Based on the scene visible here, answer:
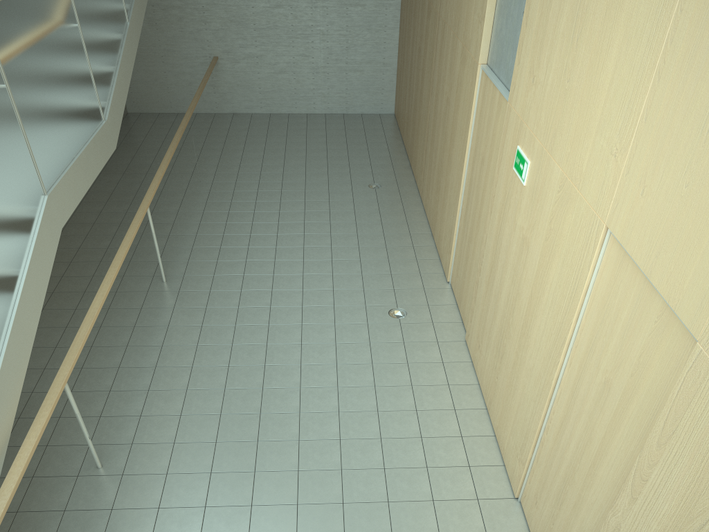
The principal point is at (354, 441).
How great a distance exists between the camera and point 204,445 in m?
4.56

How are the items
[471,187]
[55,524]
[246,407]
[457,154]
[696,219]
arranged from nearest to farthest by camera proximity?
[696,219] → [55,524] → [246,407] → [471,187] → [457,154]

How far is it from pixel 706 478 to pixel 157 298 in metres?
5.38

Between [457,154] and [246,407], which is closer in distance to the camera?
[246,407]

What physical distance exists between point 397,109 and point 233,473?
334 inches

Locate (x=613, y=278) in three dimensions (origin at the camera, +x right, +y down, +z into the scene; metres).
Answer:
(1.23, -0.78, 2.78)

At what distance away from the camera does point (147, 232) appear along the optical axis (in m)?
7.10

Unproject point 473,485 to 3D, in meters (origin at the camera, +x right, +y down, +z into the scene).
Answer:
(0.88, 0.32, 4.33)

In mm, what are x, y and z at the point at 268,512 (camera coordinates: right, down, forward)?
(-598, 490, 4112)

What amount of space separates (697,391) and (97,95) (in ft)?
16.5

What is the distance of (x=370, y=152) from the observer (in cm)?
916

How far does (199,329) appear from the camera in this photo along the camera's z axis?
18.6 ft

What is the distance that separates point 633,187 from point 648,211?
0.18 meters

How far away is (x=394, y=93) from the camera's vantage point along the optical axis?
10304 millimetres

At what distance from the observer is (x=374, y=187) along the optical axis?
8191mm

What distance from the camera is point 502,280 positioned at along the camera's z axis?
441 centimetres

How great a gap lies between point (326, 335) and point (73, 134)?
8.35 ft

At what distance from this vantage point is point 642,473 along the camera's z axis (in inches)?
98.8

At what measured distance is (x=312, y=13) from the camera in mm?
9444

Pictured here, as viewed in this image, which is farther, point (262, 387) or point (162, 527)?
point (262, 387)

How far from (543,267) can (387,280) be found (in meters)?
3.01

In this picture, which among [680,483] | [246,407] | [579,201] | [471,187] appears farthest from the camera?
[471,187]

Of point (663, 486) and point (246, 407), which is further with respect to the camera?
point (246, 407)
